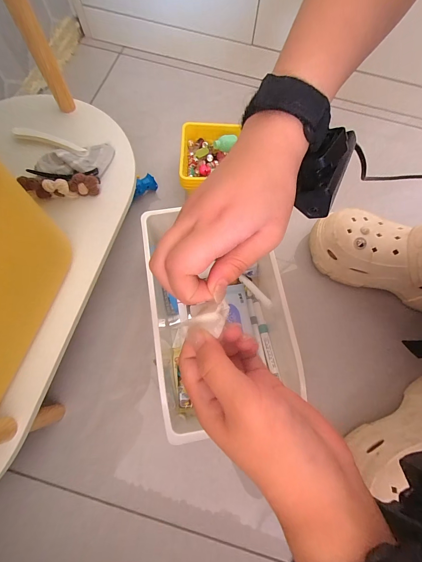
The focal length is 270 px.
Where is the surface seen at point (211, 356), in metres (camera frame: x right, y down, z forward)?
(0.000, 0.045, 0.162)

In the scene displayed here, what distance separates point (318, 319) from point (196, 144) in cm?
35.8

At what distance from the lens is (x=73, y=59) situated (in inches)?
23.02

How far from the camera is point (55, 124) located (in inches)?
15.85

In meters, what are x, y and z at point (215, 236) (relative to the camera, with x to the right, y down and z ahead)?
(0.002, -0.026, 0.156)

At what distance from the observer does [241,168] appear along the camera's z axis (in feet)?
0.558

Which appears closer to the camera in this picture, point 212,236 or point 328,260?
point 212,236

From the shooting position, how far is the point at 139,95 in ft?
1.883

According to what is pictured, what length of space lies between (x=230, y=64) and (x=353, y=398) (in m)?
0.671

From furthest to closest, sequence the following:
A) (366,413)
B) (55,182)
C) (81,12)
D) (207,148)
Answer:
(81,12), (207,148), (366,413), (55,182)

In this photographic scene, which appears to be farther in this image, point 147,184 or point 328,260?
point 147,184

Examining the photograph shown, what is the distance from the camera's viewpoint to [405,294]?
1.385 ft

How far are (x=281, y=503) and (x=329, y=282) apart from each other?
375 mm

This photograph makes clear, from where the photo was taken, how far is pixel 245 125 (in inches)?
7.73

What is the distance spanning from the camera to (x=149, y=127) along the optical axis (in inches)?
21.38

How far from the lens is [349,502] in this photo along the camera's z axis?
0.422 feet

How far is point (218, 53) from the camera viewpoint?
0.547 m

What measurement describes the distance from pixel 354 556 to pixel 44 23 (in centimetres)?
84.2

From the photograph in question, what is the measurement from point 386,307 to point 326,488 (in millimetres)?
400

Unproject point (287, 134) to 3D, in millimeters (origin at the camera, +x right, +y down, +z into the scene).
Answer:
(49, -94, 173)

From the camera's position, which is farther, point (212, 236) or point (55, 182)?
point (55, 182)

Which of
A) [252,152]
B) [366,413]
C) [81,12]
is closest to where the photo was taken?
[252,152]

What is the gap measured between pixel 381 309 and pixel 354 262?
0.106m
